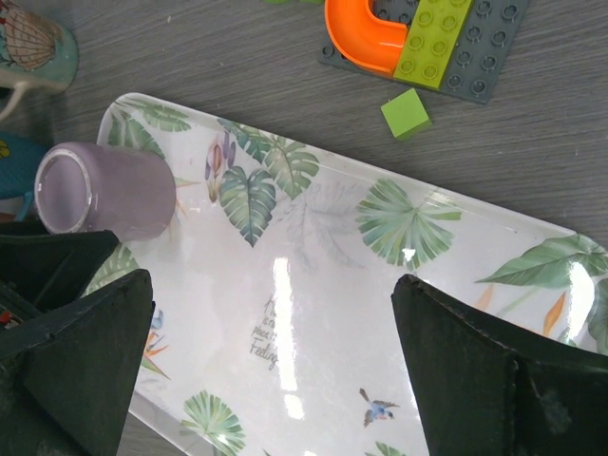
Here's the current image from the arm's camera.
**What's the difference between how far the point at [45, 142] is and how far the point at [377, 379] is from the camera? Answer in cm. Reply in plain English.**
Taking the point at [377, 379] as the reference, the point at [45, 142] is farther away by 13.6cm.

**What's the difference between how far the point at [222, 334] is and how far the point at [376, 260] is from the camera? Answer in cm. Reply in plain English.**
Taking the point at [376, 260] as the reference, the point at [222, 334] is farther away by 5.5cm.

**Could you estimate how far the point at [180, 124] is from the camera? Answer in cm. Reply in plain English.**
In this image, the depth of the point at [180, 124] is roughly 37.8cm.

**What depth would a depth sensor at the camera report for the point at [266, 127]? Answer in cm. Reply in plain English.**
The image puts the point at [266, 127] at a depth of 34.9cm.

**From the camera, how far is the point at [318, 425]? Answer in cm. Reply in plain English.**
The z-distance from the camera to the point at [318, 425] is 34.0cm.

